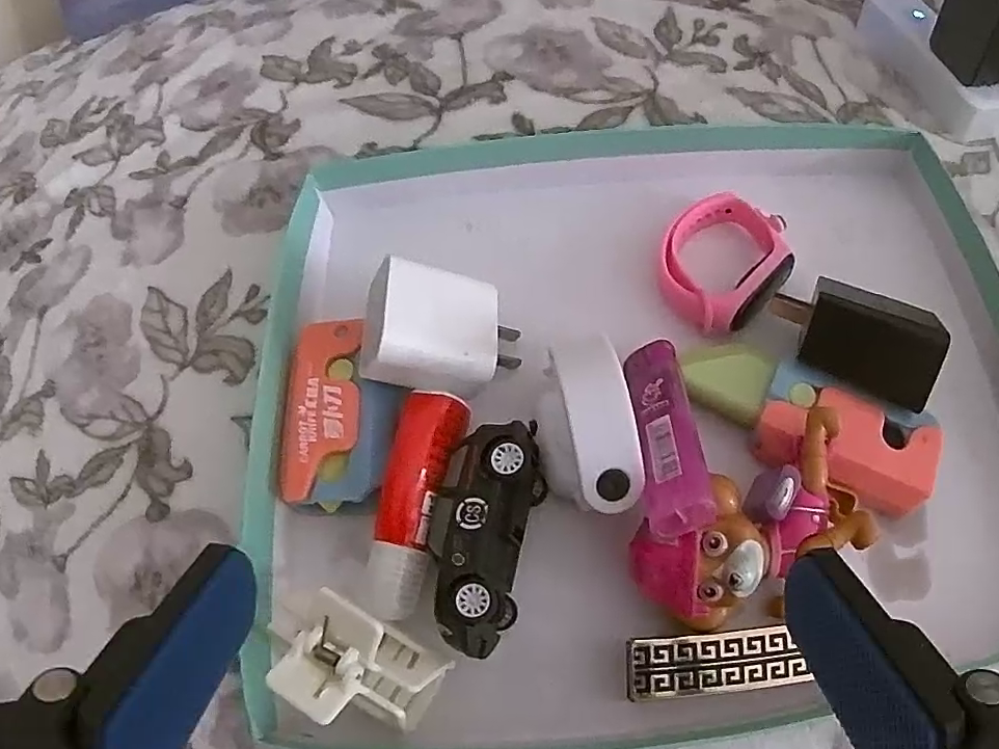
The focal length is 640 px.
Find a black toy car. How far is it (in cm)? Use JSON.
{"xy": [488, 540], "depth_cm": 18.1}
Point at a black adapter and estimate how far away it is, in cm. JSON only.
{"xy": [872, 343], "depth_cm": 19.3}
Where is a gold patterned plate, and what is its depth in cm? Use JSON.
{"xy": [717, 662], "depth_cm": 17.3}
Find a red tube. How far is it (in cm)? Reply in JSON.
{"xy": [415, 478], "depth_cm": 19.9}
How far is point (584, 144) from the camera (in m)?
0.26
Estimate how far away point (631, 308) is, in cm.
25.0
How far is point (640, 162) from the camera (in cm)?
27.1
